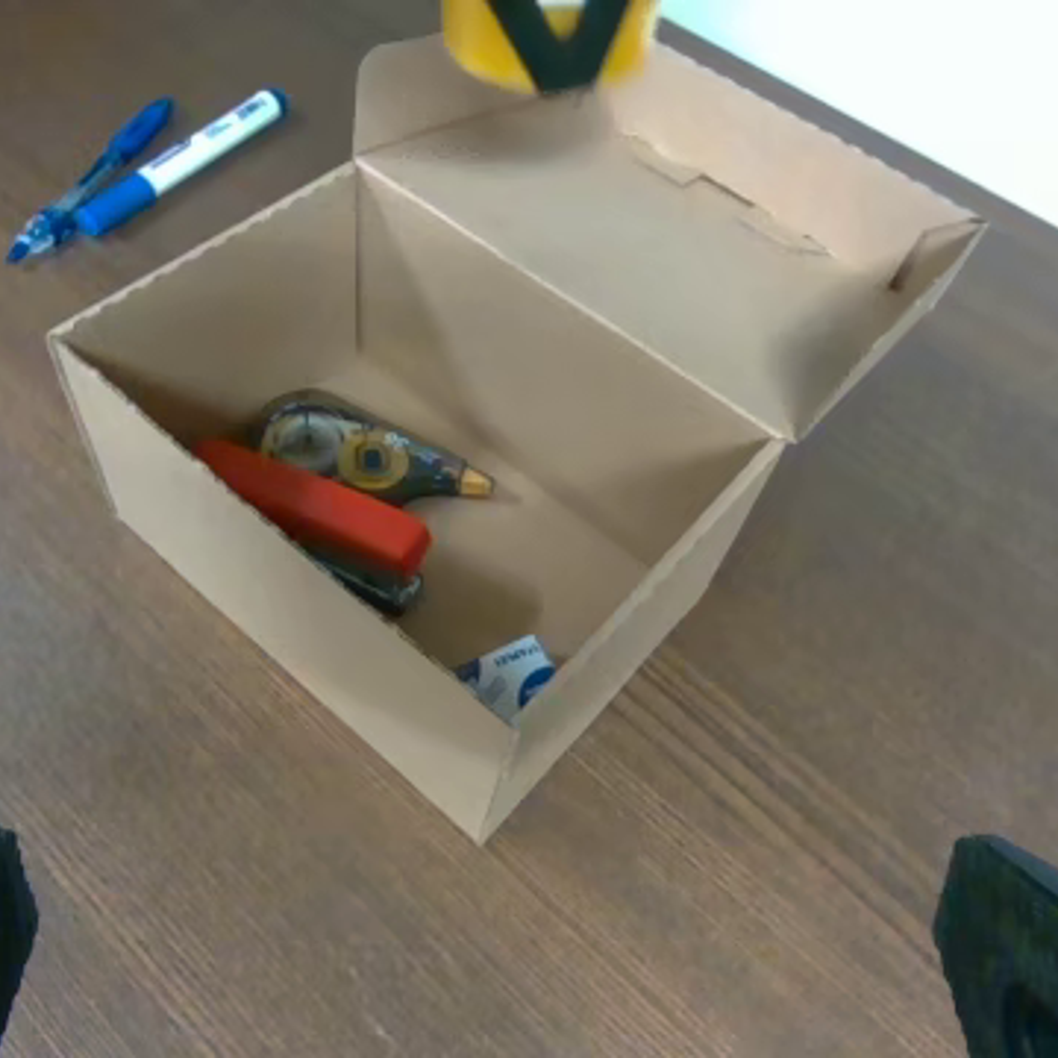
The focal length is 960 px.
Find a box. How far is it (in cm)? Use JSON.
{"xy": [598, 277], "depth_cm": 33.8}
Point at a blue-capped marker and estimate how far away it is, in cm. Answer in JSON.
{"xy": [233, 130], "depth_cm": 49.9}
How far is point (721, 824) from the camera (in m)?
0.330
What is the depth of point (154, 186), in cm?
47.1
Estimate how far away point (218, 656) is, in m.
0.347
